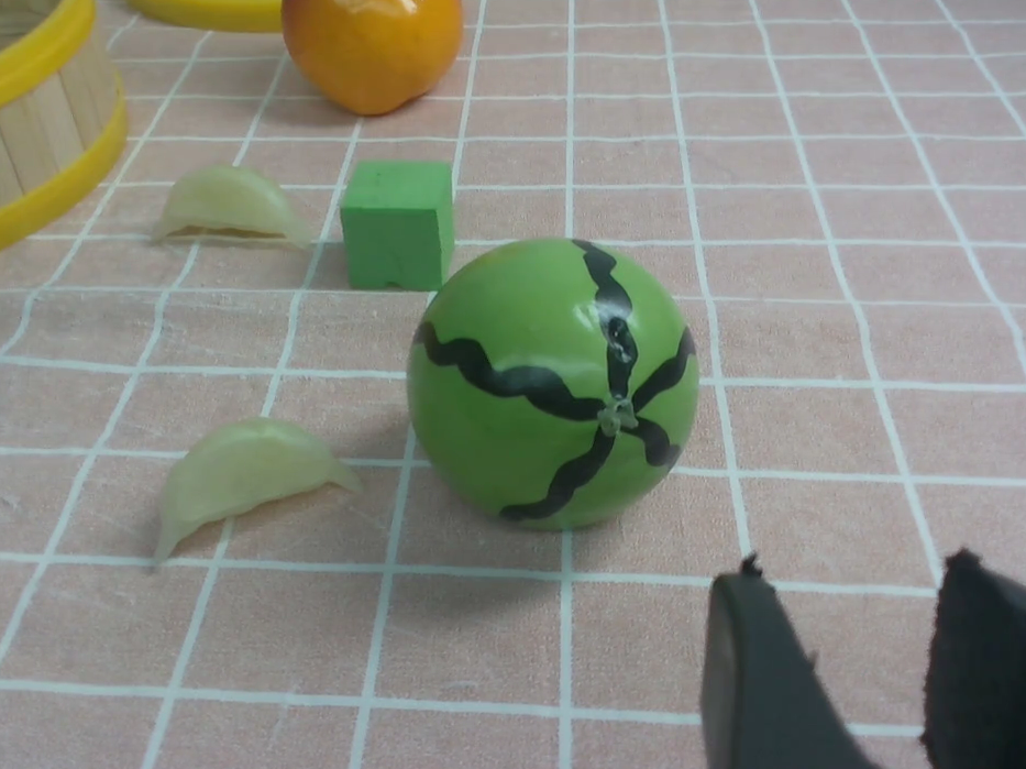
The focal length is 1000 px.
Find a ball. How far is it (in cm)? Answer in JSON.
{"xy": [553, 358], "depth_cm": 22.8}
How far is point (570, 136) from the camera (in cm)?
44.3
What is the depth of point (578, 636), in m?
0.252
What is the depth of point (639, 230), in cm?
38.5
